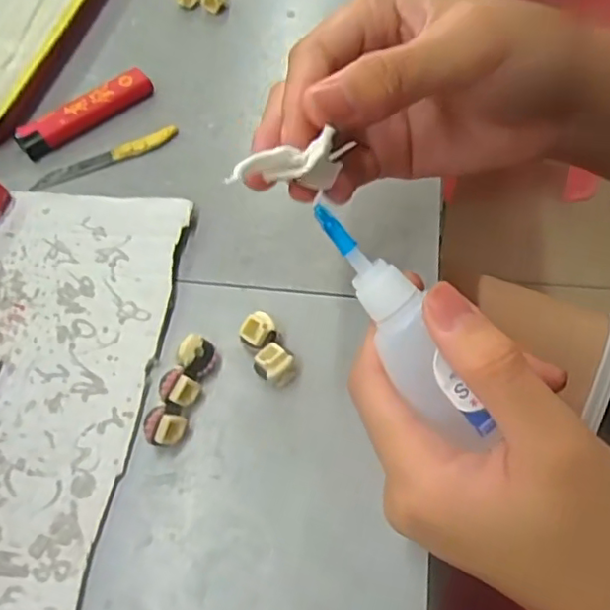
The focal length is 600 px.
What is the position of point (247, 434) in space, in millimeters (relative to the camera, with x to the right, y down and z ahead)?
(-23, 52, 242)

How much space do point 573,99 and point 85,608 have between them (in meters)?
0.255

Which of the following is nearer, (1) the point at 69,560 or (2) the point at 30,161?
(1) the point at 69,560

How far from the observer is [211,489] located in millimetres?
232

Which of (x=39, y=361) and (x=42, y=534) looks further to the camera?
(x=39, y=361)

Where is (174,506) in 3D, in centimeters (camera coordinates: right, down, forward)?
(-5.0, 7.7, 23.0)

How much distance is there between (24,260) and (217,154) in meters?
0.111

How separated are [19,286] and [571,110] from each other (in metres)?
0.248

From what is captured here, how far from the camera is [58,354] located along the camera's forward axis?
260mm

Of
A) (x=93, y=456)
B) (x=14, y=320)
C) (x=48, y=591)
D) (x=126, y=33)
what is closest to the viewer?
(x=48, y=591)

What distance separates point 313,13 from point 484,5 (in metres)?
0.213

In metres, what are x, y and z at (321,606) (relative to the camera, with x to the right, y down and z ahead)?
(0.006, 0.105, 0.210)

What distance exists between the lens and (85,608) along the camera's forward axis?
21.2cm

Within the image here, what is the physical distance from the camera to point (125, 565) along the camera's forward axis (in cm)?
22.0

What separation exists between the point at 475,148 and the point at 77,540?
21.3 centimetres

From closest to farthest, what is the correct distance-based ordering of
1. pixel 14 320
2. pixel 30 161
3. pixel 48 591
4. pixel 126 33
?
1. pixel 48 591
2. pixel 14 320
3. pixel 30 161
4. pixel 126 33

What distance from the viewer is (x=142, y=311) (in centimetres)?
26.9

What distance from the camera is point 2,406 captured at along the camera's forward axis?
250 mm

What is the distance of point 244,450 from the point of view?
0.239 metres

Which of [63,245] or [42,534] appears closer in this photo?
[42,534]

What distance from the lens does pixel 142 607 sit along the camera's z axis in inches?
8.37

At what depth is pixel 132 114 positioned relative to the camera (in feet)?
1.108

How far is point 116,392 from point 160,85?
19.3cm
